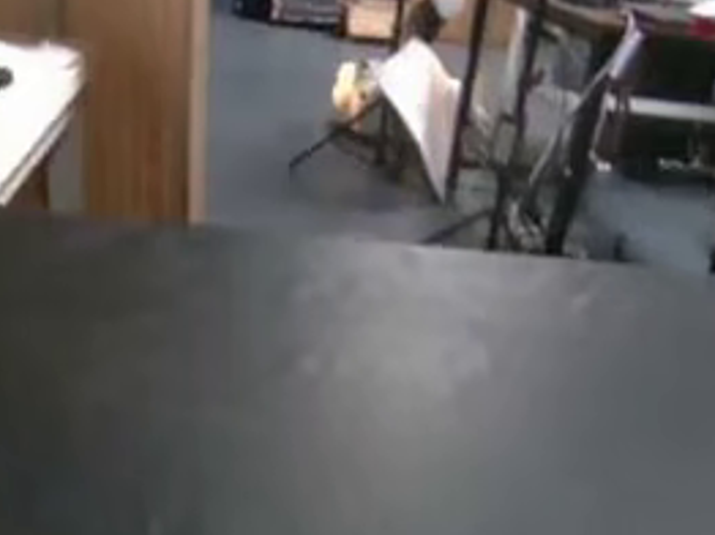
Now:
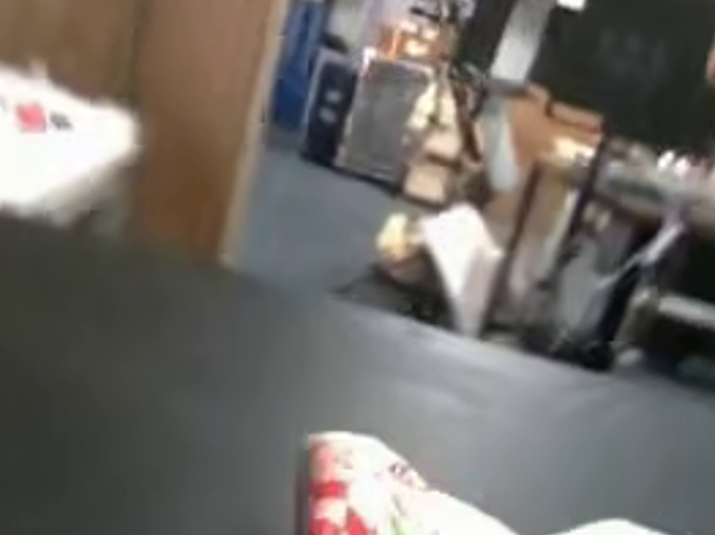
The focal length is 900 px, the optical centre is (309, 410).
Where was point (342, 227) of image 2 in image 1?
[292, 88]
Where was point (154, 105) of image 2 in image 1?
[88, 17]
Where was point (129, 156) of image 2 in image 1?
[77, 91]
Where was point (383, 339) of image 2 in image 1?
[376, 274]
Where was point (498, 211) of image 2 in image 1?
[448, 35]
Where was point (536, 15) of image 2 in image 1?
out of view
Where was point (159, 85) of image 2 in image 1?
[85, 2]
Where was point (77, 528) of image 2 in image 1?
out of view
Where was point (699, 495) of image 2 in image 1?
[704, 383]
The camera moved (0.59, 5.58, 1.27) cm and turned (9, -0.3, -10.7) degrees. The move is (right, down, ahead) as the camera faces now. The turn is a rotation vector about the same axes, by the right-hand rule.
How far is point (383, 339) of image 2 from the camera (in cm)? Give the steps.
Same point in image 1: (376, 274)
Lens distortion: small
Without the rotation = (376, 274) rotated by (-9, 0.3, 10.7) degrees = (391, 431)
Shift in y = 431 - 339 = 92 px
Pixels from centre = 431 - 410 = 21 px
Depth = (focal length · move down - pixels from centre · move ahead) / shift = (900 · 5.58 - 21 · 1.27) / 92 = (5022 - 26.67) / 92 = 4995.33 / 92 = 54.3 cm
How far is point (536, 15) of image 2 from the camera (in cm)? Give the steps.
Same point in image 1: out of view, so can't triangulate
Estimated depth ≈ 280.8 cm
